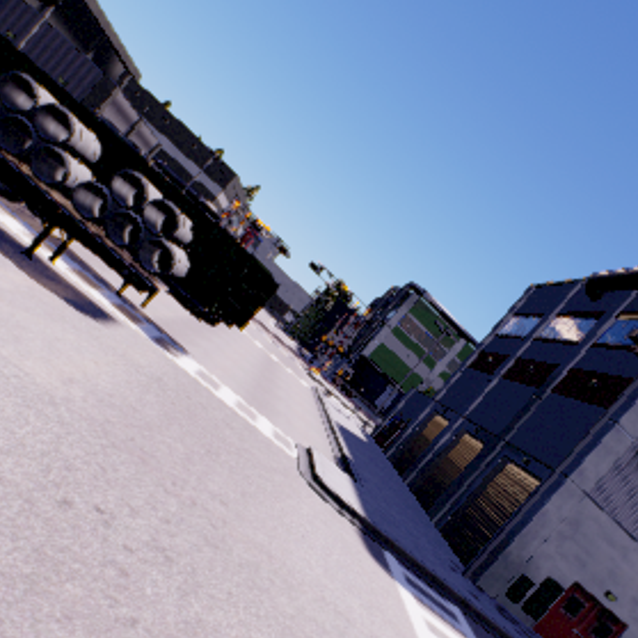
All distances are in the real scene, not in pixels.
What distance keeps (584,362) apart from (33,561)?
92.8ft

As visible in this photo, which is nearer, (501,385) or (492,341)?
(501,385)

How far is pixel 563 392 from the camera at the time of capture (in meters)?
30.3

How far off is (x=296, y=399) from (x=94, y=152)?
67.4 ft

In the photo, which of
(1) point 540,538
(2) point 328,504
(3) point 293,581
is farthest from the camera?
(1) point 540,538

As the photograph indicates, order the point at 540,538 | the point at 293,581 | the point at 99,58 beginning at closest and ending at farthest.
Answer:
the point at 293,581 < the point at 540,538 < the point at 99,58

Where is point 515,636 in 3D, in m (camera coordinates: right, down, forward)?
(5.72, 9.29, 19.53)

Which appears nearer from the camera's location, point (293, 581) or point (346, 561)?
point (293, 581)

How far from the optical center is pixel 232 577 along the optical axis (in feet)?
29.9

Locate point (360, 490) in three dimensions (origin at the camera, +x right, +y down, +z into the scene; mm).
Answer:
(1360, 5572, 23099)

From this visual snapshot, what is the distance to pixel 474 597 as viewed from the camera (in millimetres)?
20445

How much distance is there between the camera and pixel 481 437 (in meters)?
34.8

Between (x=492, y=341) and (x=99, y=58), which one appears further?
(x=99, y=58)

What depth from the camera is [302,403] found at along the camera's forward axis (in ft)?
129

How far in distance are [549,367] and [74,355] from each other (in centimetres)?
2557

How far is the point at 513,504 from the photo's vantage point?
2700 centimetres

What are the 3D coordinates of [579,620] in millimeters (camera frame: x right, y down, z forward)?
(9435, 10903, 23961)

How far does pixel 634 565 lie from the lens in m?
23.9

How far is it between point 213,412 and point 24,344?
22.3 ft

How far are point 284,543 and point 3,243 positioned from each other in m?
10.2

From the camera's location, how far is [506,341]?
44085mm

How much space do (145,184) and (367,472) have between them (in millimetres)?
15527

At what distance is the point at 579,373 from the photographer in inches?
1196
